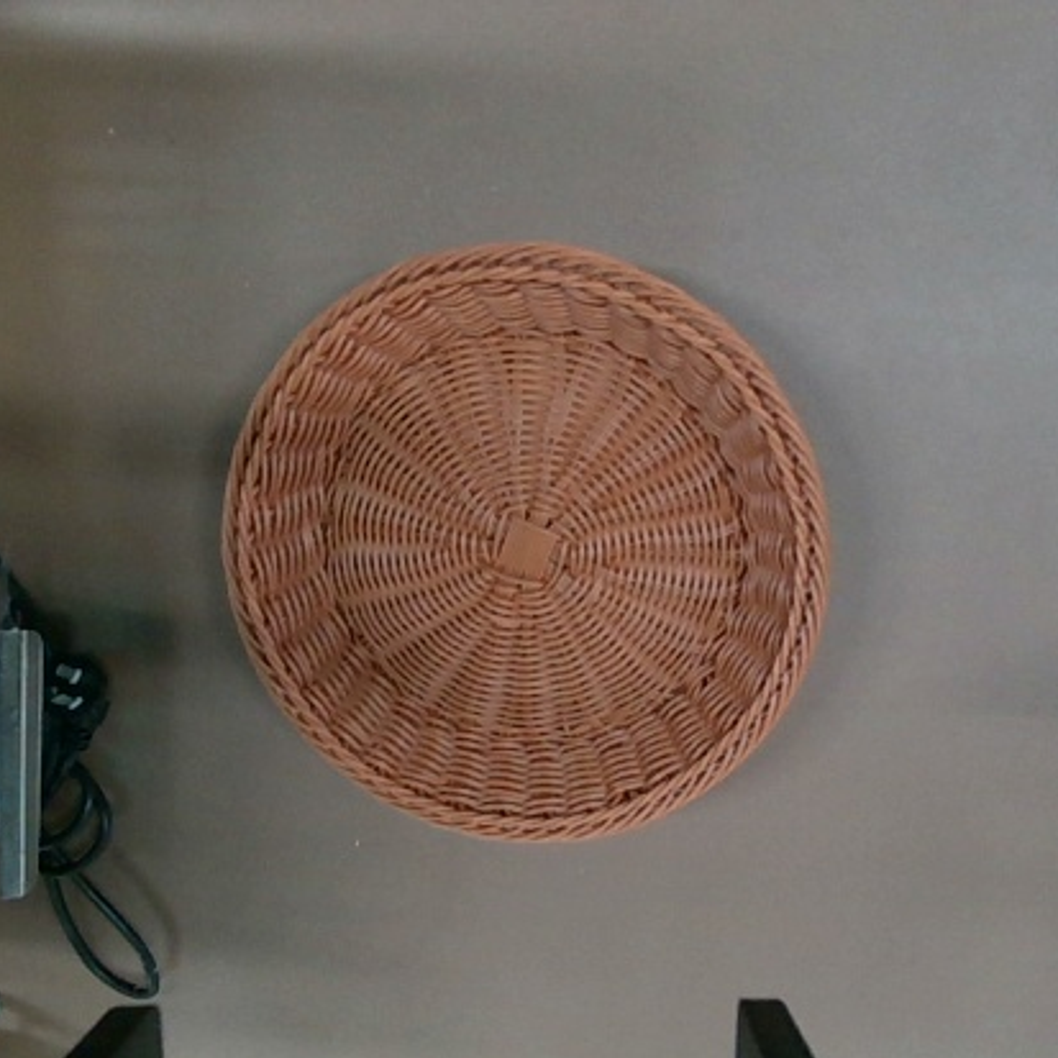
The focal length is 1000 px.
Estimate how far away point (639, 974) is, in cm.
60.5
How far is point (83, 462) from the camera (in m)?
0.535
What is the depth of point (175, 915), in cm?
61.8
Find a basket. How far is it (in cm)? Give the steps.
Pixel: (529, 518)
Edges: (224, 543), (826, 543)
Size in pixels = 826 - 224 = 602 px
Physical size ≈ 28.9 cm
Depth = focal length * physical size / size in pixels = 1000 * 28.9 / 602 = 48.0 cm
